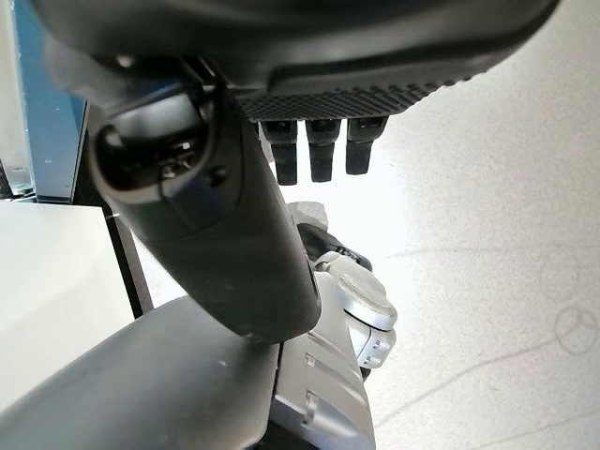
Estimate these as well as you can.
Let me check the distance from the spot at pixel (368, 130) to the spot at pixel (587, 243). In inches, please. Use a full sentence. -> From the spot at pixel (368, 130) to the spot at pixel (587, 243) it is 31.0 inches.
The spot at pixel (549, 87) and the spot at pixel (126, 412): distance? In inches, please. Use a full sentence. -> The 3D distance between the spot at pixel (549, 87) and the spot at pixel (126, 412) comes to 35.4 inches.
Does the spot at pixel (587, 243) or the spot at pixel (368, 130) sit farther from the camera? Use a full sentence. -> Comparing the spot at pixel (587, 243) with the spot at pixel (368, 130), the object at greater depth is the spot at pixel (587, 243).
